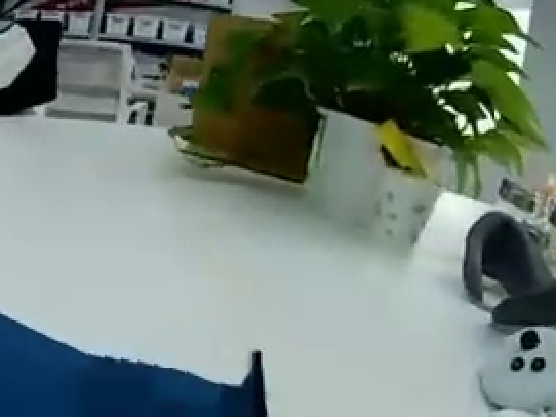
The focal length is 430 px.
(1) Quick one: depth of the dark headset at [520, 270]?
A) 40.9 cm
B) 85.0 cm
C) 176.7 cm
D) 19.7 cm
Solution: A
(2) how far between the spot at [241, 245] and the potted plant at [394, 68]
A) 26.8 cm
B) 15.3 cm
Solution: A
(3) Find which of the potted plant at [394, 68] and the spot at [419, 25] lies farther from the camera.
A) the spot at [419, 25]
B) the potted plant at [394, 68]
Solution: B
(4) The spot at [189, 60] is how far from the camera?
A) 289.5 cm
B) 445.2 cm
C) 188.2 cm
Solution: A
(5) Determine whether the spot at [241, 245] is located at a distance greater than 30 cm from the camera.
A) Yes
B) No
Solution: A
